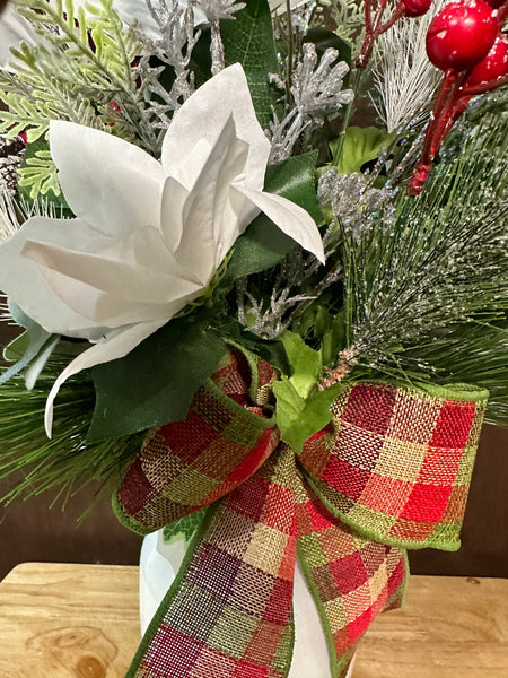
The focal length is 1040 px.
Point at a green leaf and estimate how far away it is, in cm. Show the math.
Pixel: (155, 379)
Edges: (88, 434), (212, 330)
Span in the image = sqrt((212 - 88)**2 + (434 - 330)**2) = 162 px
Real span ~ 6.6 cm
Depth = focal length * real span / span in the image = 1040 * 6.6 / 162 = 42.4 cm
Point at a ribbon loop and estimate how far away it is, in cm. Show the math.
Pixel: (399, 461)
Edges: (320, 497), (482, 420)
Span in the image = sqrt((482 - 320)**2 + (497 - 420)**2) = 179 px
Real span ~ 8.1 cm
Depth = focal length * real span / span in the image = 1040 * 8.1 / 179 = 47.1 cm
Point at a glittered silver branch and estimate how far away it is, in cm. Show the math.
Pixel: (309, 98)
Edges: (273, 162), (336, 51)
Span in the image = sqrt((336 - 273)**2 + (162 - 51)**2) = 128 px
Real span ~ 5.3 cm
Depth = focal length * real span / span in the image = 1040 * 5.3 / 128 = 43.1 cm
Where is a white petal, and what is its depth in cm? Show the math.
Pixel: (116, 271)
Edges: (22, 253), (198, 287)
Span in the image = sqrt((198 - 22)**2 + (287 - 253)**2) = 179 px
Real span ~ 6.7 cm
Depth = focal length * real span / span in the image = 1040 * 6.7 / 179 = 38.9 cm
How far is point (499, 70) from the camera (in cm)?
43.0
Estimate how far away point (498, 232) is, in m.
0.416
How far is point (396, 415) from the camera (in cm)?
46.5
